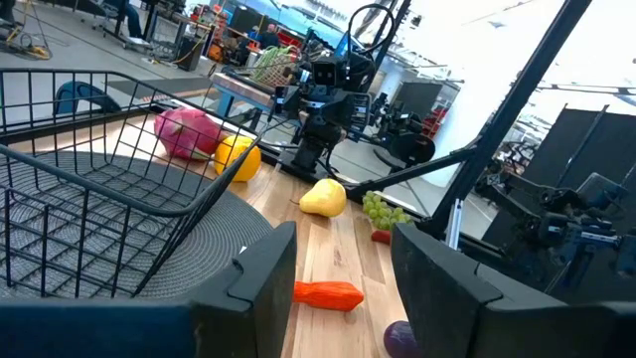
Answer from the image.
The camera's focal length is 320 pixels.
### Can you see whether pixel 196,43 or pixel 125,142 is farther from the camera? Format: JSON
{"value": "pixel 196,43"}

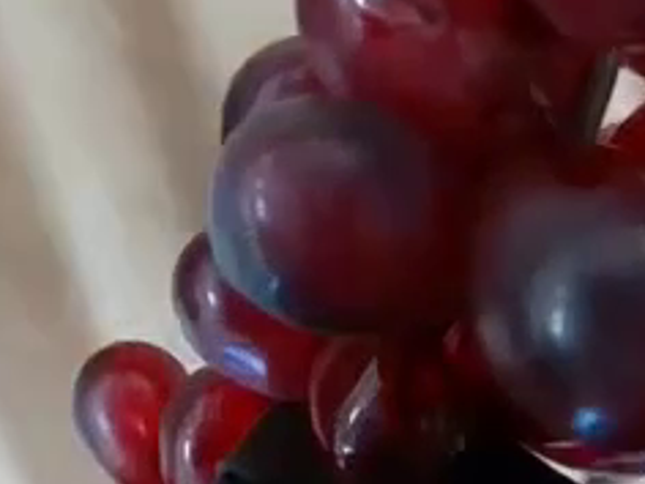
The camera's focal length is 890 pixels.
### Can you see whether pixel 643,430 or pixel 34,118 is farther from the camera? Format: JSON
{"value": "pixel 34,118"}

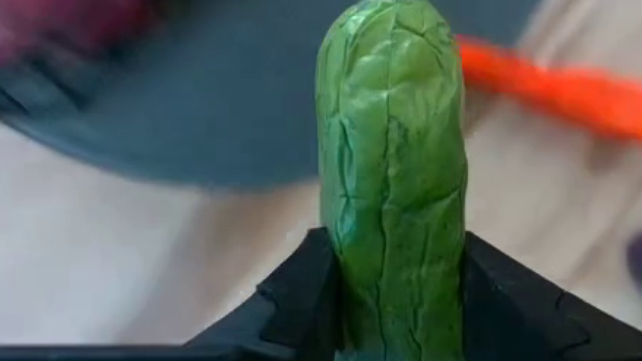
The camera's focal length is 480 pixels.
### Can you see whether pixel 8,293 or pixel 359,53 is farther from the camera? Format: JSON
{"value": "pixel 8,293"}

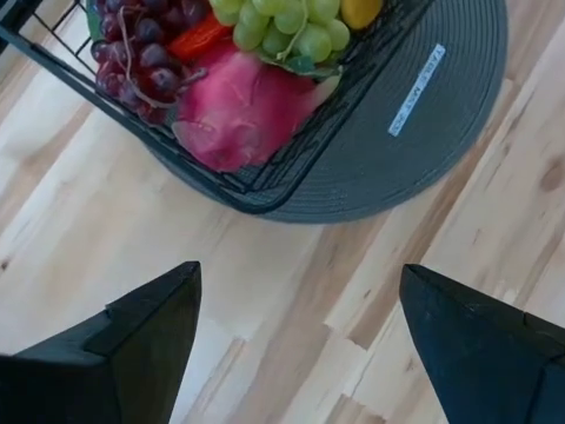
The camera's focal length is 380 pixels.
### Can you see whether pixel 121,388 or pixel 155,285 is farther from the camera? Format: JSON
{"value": "pixel 155,285"}

